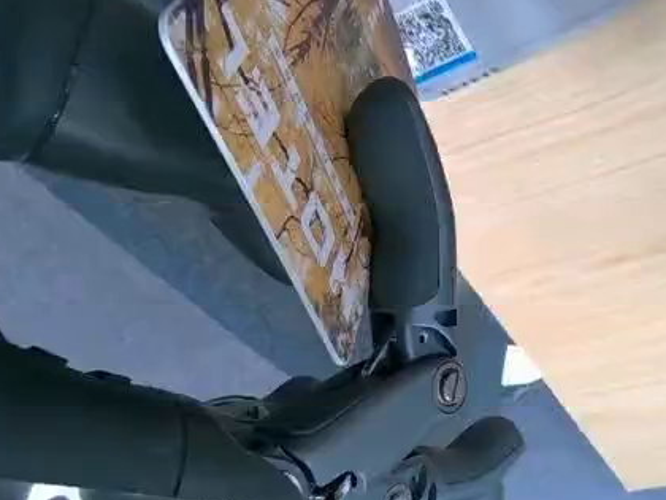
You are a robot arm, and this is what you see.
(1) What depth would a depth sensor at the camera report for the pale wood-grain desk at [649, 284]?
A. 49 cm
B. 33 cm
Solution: B. 33 cm
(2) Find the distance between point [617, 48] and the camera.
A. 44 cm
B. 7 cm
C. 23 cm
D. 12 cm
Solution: C. 23 cm
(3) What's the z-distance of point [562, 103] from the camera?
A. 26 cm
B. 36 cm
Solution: A. 26 cm
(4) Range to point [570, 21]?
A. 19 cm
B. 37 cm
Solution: A. 19 cm
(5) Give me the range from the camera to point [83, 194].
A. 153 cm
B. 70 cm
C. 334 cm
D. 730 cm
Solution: A. 153 cm
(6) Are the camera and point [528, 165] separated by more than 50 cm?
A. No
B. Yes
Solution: A. No
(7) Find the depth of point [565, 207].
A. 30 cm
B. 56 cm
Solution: A. 30 cm
